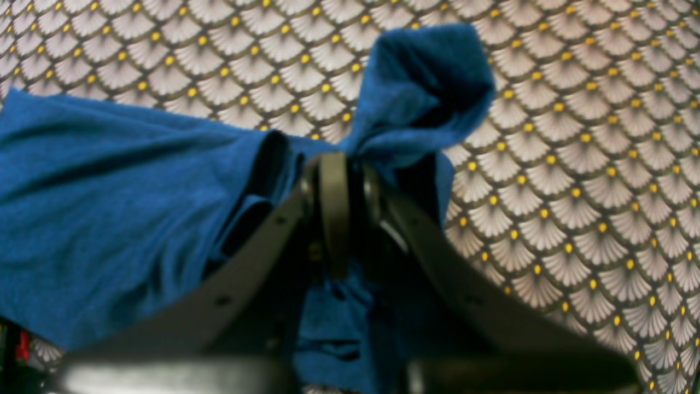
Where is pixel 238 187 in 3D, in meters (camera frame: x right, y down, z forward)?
(-0.066, -0.006, 0.177)

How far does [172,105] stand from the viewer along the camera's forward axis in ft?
0.703

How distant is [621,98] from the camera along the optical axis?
220 mm

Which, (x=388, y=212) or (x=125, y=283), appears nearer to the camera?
(x=388, y=212)

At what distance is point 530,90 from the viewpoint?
21.9 centimetres

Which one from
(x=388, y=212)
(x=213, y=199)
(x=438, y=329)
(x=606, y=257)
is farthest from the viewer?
(x=606, y=257)

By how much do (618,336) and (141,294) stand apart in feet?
1.041

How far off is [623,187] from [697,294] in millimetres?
89

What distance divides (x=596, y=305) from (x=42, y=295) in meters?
0.368

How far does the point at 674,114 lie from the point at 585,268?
0.448 feet

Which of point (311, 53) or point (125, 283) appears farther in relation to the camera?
point (311, 53)

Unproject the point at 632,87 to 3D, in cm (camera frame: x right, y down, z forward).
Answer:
(21.0, -8.2, 22.1)

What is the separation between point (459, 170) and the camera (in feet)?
0.695

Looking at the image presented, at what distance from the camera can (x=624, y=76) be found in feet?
0.728

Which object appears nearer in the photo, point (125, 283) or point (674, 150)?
point (125, 283)

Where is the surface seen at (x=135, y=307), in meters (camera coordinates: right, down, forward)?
(-0.137, 0.070, 0.189)

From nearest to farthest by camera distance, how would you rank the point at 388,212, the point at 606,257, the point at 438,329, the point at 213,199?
1. the point at 438,329
2. the point at 388,212
3. the point at 213,199
4. the point at 606,257

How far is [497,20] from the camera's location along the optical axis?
22.4 cm

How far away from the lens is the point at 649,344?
7.88 inches

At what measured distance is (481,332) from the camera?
0.163 ft

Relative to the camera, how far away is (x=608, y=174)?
0.698ft

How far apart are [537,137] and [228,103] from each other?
0.737ft

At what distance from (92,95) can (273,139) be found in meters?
0.149
